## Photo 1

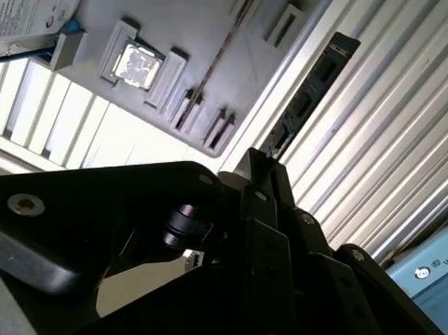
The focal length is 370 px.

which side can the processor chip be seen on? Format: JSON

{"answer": "left"}

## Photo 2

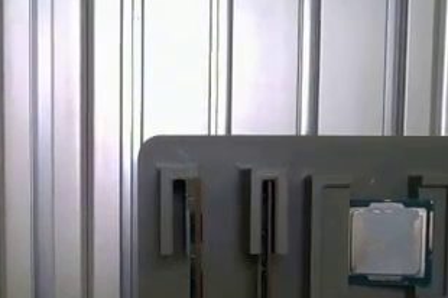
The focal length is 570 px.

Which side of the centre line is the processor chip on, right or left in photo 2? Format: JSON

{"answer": "right"}

